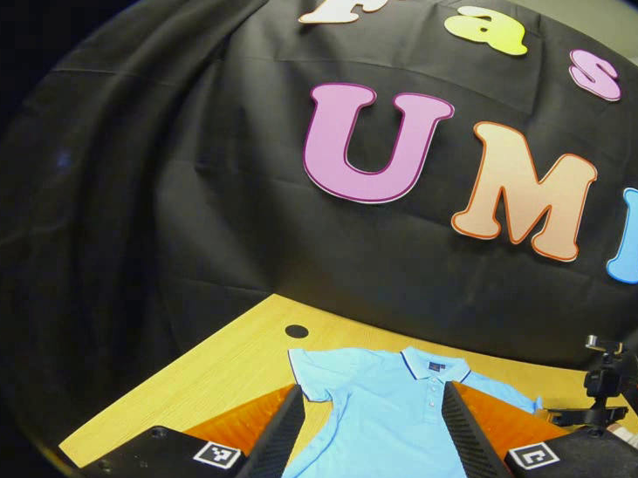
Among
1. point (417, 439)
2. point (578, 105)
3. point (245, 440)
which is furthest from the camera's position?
point (578, 105)

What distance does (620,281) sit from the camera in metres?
0.374

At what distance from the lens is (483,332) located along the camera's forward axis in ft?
1.765

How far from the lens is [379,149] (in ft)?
1.927

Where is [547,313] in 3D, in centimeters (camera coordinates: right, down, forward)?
(52.9, 18.7, 46.9)

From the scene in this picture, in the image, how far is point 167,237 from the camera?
76.1cm

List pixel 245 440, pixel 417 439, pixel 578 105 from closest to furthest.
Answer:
pixel 245 440
pixel 417 439
pixel 578 105

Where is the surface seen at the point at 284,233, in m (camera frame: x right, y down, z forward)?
(-0.086, -0.017, 0.697)

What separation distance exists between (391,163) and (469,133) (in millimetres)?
196

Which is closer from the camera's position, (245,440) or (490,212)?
(245,440)

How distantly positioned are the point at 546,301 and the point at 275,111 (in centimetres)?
85.0

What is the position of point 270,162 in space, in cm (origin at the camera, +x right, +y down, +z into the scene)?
(-12.6, -21.7, 67.5)

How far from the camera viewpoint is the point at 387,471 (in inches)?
9.24

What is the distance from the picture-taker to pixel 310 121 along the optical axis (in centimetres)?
63.4

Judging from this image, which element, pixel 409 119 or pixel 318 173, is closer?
pixel 409 119

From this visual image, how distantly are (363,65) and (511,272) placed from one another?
66.9cm

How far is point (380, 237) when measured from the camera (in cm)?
61.2

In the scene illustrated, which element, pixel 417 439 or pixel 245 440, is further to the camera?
pixel 417 439

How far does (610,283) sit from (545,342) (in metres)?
0.249

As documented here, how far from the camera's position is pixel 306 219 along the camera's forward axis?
67.0 cm

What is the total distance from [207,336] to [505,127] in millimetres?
1046

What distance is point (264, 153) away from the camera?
26.61 inches

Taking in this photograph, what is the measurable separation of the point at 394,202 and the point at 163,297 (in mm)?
765
